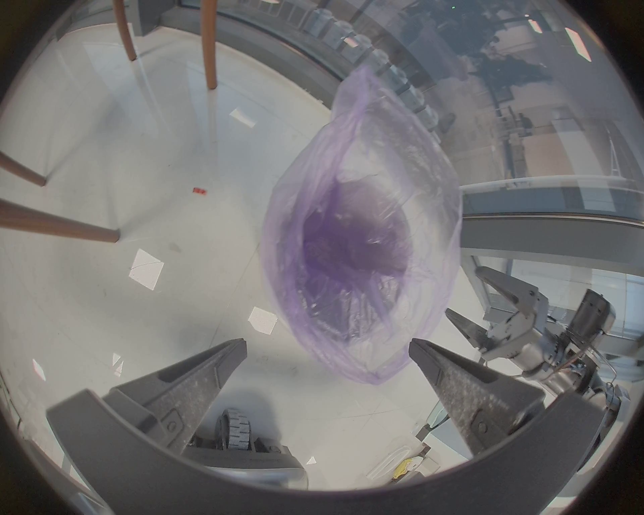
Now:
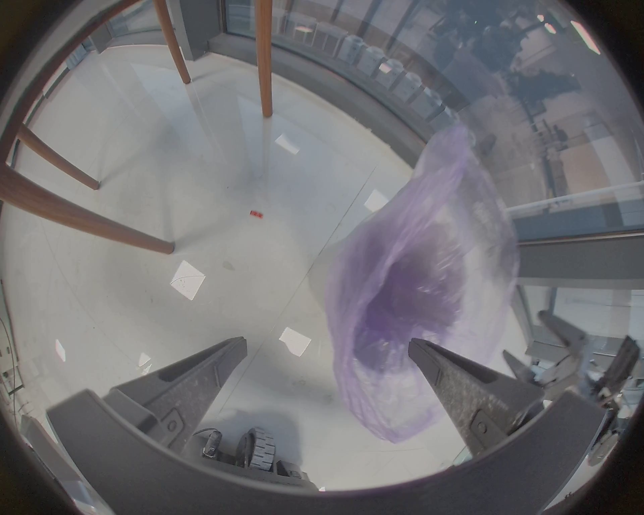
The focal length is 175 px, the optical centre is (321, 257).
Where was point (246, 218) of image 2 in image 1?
[188, 195]
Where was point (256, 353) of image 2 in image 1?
[215, 334]
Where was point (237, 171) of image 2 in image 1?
[179, 147]
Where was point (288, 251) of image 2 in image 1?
[235, 226]
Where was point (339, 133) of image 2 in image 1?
[288, 103]
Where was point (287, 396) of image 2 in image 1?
[253, 373]
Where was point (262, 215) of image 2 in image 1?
[205, 192]
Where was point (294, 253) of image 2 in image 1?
[242, 229]
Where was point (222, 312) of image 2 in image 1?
[175, 297]
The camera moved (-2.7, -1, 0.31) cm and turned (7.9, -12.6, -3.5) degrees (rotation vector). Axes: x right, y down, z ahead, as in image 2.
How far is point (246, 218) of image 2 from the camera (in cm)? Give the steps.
Match in image 1: (188, 195)
Lens distortion: too large to triangulate
Estimated depth ≈ 37.1 cm
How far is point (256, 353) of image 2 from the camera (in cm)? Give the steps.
Match in image 1: (215, 334)
Lens distortion: too large to triangulate
Estimated depth ≈ 37.2 cm
